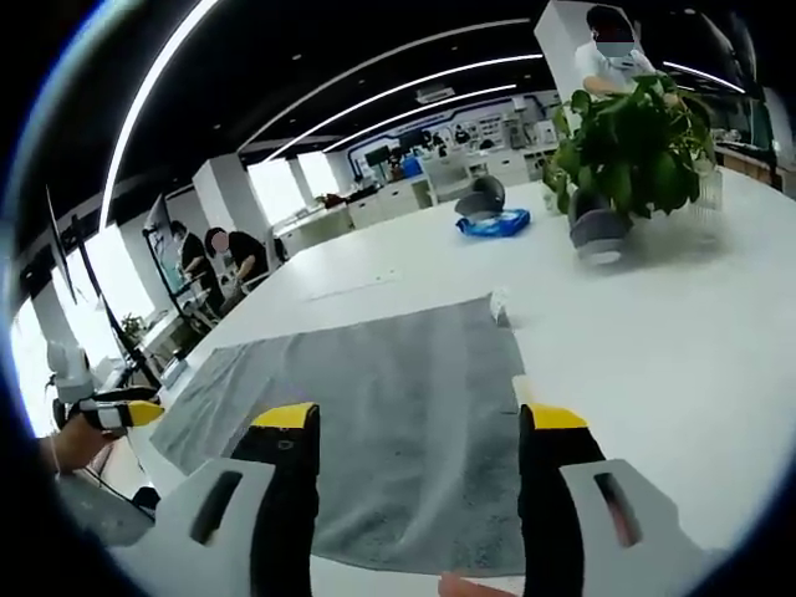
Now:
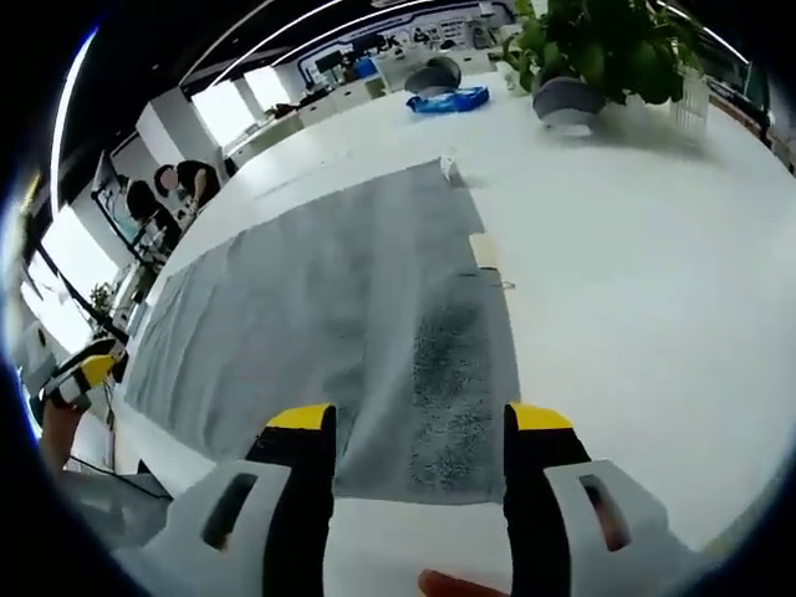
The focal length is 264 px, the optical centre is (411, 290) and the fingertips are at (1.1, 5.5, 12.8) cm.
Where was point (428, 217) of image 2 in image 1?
[476, 354]
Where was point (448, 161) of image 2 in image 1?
[497, 304]
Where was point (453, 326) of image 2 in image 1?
[495, 453]
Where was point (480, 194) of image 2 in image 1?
[523, 335]
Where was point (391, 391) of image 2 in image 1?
[442, 496]
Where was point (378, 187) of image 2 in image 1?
[433, 319]
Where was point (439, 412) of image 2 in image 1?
[480, 513]
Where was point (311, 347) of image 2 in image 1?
[372, 458]
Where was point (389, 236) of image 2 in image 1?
[443, 370]
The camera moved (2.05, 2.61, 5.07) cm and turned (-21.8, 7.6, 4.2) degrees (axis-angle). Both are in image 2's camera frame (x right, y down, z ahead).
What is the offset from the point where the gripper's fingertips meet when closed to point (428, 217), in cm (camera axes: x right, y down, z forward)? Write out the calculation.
Same point in image 1: (476, 354)
Lens distortion: too large to triangulate
Depth by eye ≈ 23.7 cm
Right of the camera ≈ 1.6 cm
Down from the camera ≈ -6.8 cm
From the fingertips = (right, down, depth) - fingertips = (1.6, -6.8, 23.7) - (1.1, 5.5, 12.8) = (0.5, -12.3, 10.9) cm
Is that point where the fingertips would close? no
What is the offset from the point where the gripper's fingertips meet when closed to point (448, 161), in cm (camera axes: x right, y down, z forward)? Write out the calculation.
Same point in image 1: (497, 304)
Lens distortion: too large to triangulate
Depth by eye ≈ 28.9 cm
Right of the camera ≈ 4.4 cm
Down from the camera ≈ -15.7 cm
From the fingertips = (right, down, depth) - fingertips = (4.4, -15.7, 28.9) - (1.1, 5.5, 12.8) = (3.3, -21.2, 16.1) cm
Is that point where the fingertips would close? no
